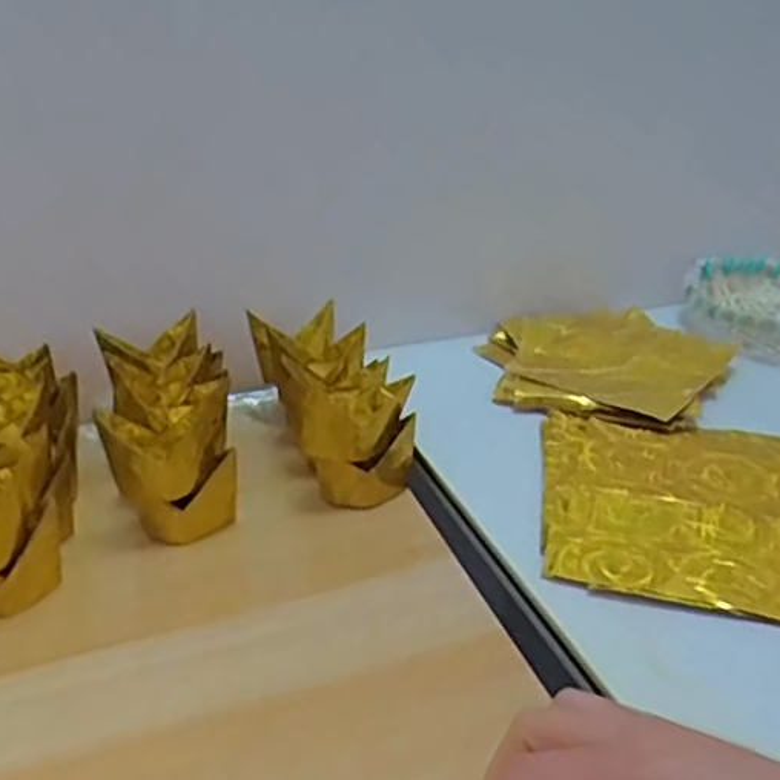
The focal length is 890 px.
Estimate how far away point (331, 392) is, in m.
0.476
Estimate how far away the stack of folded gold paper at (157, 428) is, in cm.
48.1
